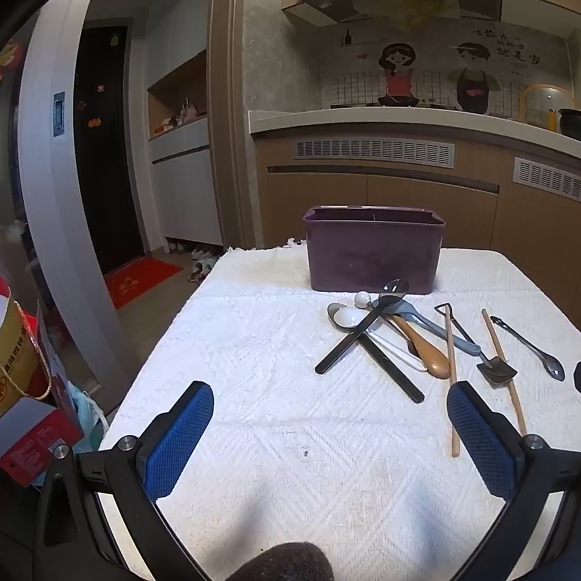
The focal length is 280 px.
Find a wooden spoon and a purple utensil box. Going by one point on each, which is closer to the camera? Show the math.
Wooden spoon: pixel (435, 361), depth ~ 26.2 cm
Purple utensil box: pixel (358, 247), depth ~ 35.8 cm
Depths: 26.2 < 35.8
Closer: wooden spoon
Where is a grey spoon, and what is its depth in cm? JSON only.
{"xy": [552, 365], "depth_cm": 24.2}
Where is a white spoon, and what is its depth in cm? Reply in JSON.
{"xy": [348, 318], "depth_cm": 32.8}
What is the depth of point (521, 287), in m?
0.398
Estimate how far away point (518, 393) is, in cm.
22.4
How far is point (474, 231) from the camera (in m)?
0.790
